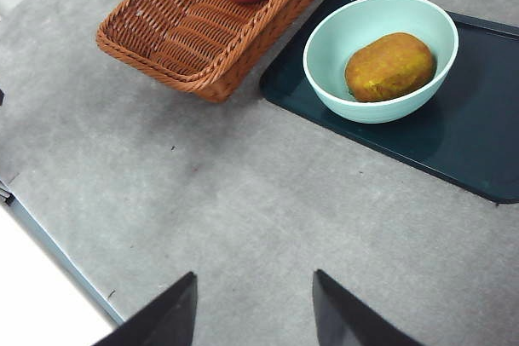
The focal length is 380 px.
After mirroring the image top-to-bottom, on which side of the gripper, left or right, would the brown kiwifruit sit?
right
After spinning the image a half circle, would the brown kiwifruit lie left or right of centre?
left
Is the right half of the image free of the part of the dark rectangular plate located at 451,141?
no
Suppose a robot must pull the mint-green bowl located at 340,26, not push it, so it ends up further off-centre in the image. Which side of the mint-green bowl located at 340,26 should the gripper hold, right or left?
right
